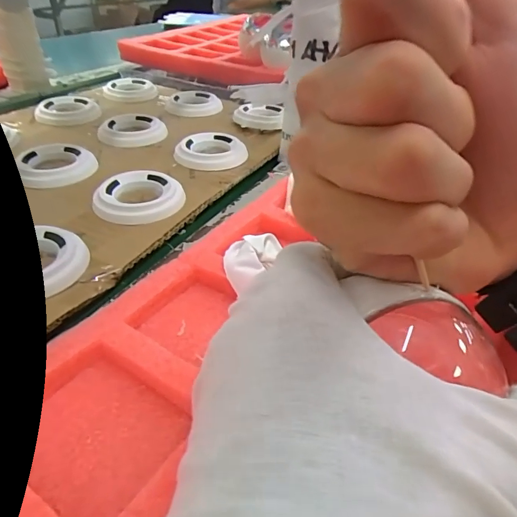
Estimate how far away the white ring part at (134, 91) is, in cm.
54.4
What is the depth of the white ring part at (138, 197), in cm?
32.4
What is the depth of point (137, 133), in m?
0.427
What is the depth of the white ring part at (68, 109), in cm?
46.9
